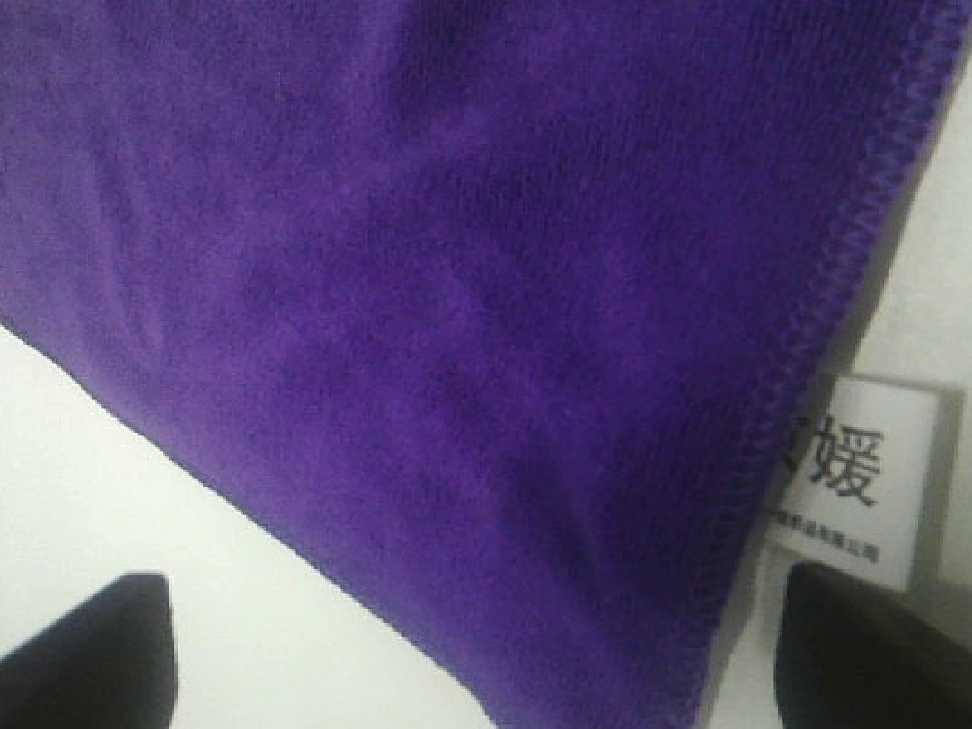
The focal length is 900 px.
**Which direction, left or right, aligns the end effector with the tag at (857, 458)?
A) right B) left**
A

